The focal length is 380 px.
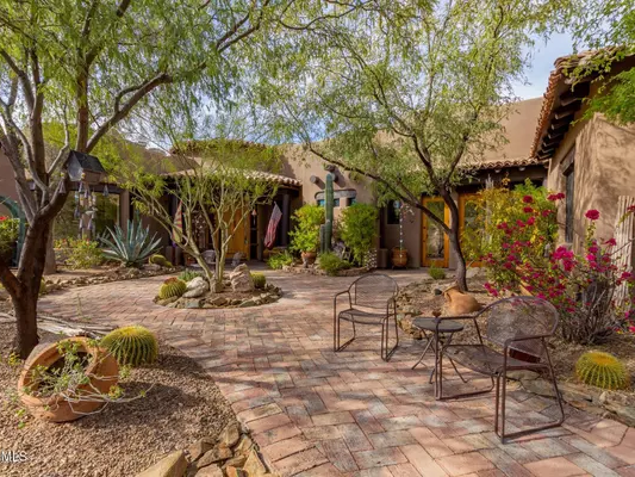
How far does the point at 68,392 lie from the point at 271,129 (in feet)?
17.0

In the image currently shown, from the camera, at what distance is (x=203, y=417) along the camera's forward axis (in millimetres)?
2757

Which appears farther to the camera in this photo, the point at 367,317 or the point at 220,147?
the point at 220,147

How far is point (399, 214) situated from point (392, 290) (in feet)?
27.4

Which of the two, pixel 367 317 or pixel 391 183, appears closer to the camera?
pixel 367 317

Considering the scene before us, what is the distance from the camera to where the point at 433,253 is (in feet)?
40.2

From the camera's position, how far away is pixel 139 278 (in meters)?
9.96

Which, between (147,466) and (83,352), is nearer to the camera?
(147,466)

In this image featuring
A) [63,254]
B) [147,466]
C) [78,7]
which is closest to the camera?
[147,466]

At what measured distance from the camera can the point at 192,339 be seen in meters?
4.67

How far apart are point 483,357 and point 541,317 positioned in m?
0.99

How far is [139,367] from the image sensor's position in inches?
139

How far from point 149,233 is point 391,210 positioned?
8560 mm

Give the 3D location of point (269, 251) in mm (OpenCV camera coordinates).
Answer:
(-1812, 472, 14405)

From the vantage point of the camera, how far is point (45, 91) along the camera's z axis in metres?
3.17

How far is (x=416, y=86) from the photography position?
651 centimetres

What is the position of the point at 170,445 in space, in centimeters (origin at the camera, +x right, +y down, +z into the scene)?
(-94, 133, 242)

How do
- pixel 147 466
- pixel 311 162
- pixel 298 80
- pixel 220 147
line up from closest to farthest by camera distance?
pixel 147 466
pixel 298 80
pixel 220 147
pixel 311 162

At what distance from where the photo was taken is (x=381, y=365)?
3.80 metres

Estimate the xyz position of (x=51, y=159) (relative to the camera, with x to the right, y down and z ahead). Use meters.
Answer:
(-8.07, -2.41, 11.36)

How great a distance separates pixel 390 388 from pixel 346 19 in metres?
4.31

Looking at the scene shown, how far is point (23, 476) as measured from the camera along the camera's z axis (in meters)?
2.12

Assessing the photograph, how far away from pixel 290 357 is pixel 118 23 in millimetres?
3365
